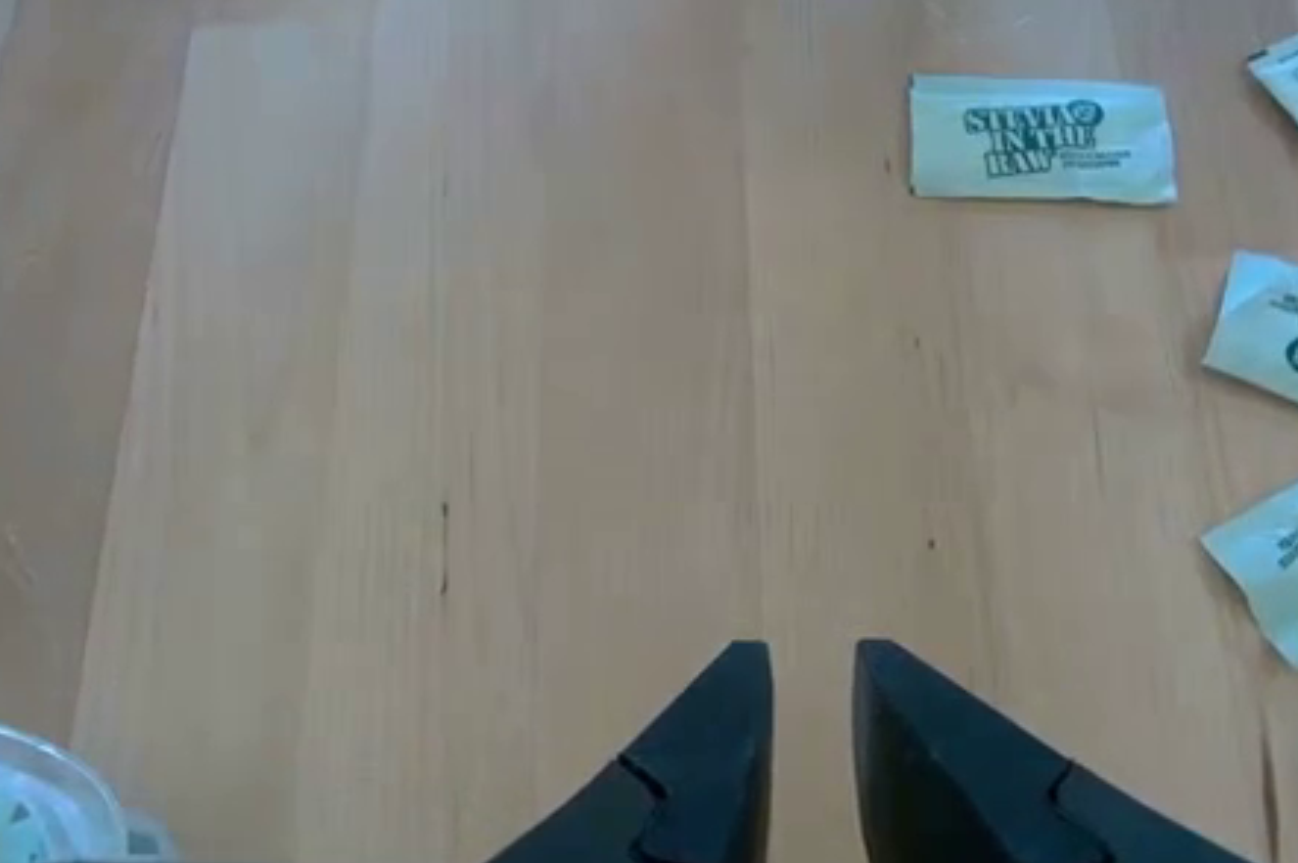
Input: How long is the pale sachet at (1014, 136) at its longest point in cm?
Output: approx. 6.3 centimetres
